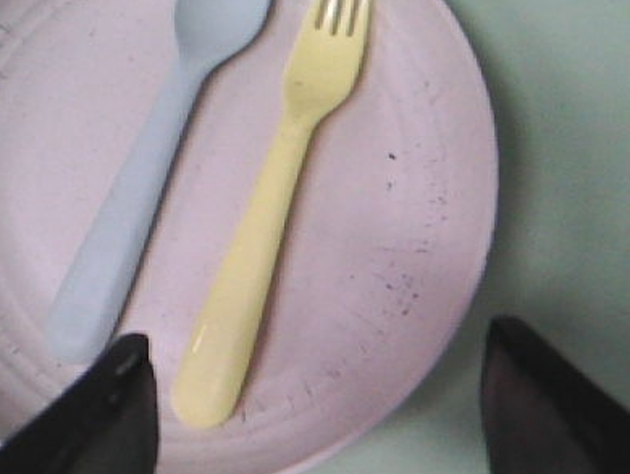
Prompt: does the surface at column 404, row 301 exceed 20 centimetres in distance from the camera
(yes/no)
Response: Yes.

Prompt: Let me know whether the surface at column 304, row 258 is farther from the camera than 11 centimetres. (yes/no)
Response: Yes.

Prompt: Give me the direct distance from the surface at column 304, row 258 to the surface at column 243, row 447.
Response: About 6.2 centimetres.

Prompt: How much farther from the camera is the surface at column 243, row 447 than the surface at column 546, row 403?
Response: About 15.6 centimetres.

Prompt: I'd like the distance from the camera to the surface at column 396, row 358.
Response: About 24.6 centimetres.

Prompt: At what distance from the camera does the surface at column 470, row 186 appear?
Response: About 25.0 centimetres.

